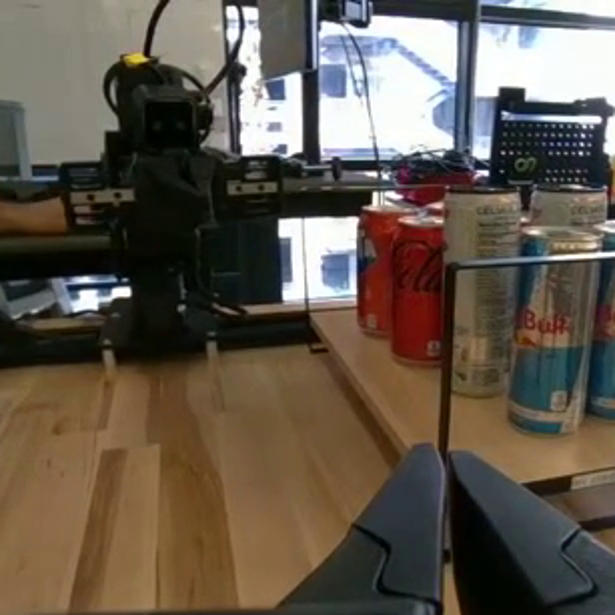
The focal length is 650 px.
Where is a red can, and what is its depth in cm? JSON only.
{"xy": [417, 243], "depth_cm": 55.9}
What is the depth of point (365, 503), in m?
0.450
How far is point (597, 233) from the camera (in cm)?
44.4
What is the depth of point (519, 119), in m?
2.228
